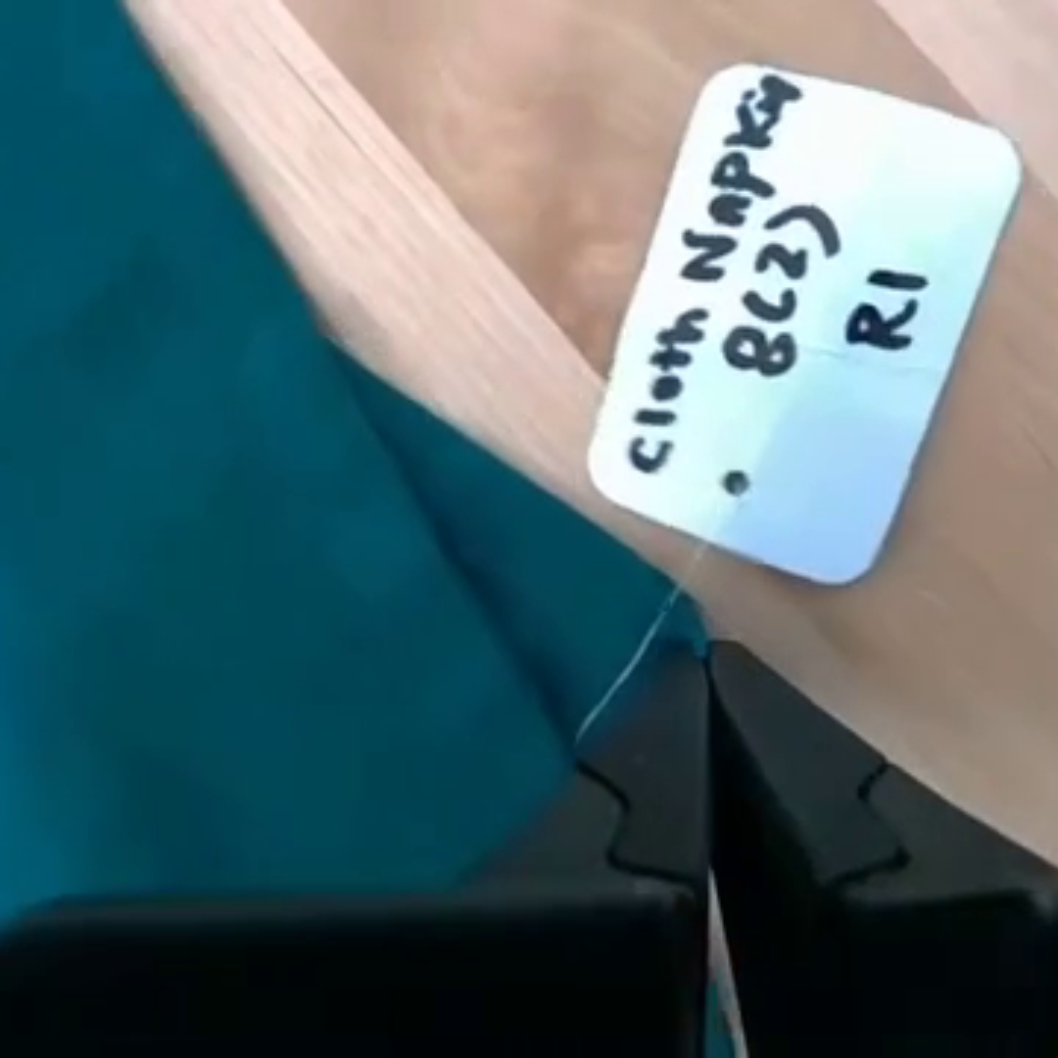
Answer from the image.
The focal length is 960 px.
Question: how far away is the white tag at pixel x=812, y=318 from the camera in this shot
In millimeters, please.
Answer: 104

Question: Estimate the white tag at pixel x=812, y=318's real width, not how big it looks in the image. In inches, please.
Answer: 1.4

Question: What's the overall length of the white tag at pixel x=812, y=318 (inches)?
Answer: 2.0

